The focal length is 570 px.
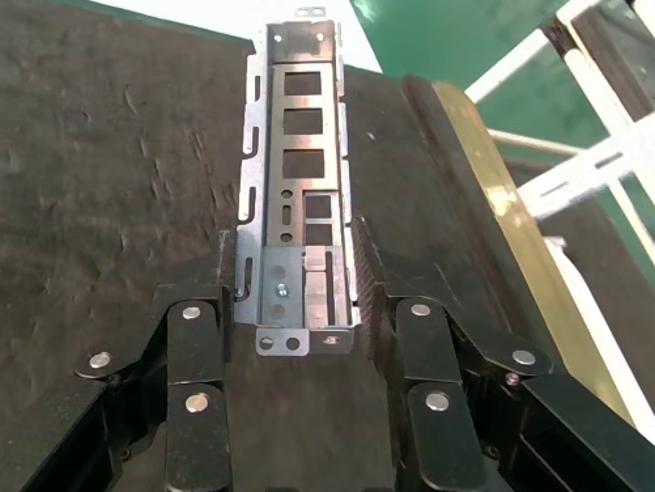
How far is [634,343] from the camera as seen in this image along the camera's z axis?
135.2cm

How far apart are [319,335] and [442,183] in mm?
210

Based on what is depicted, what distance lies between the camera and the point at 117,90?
0.736ft

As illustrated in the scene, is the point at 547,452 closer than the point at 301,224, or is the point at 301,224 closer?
the point at 547,452

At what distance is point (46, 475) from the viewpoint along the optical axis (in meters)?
0.08

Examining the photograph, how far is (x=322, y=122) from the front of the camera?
0.612 ft

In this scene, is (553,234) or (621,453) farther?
(553,234)

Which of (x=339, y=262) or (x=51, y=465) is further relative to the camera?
(x=339, y=262)

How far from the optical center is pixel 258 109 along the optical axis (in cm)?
18.2

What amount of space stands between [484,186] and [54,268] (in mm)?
264

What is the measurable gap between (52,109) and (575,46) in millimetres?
875

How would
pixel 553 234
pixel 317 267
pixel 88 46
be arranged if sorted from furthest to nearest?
pixel 553 234
pixel 88 46
pixel 317 267

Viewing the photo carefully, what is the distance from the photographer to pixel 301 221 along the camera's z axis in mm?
168

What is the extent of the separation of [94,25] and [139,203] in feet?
0.29

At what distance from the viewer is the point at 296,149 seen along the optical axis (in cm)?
17.8

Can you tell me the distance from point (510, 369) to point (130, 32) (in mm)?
216

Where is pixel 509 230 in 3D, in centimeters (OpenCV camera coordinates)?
(10.8, -0.9, 35.6)

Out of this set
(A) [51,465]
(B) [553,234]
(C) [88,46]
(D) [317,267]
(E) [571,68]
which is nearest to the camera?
(A) [51,465]

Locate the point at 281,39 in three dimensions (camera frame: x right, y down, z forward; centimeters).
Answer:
(-1.6, -7.2, 19.7)

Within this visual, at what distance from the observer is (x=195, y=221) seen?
22.1cm

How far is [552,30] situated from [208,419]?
0.99m

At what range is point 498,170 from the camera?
37.8 centimetres

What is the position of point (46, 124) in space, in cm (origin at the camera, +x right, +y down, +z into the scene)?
(-10.3, -4.4, 19.7)
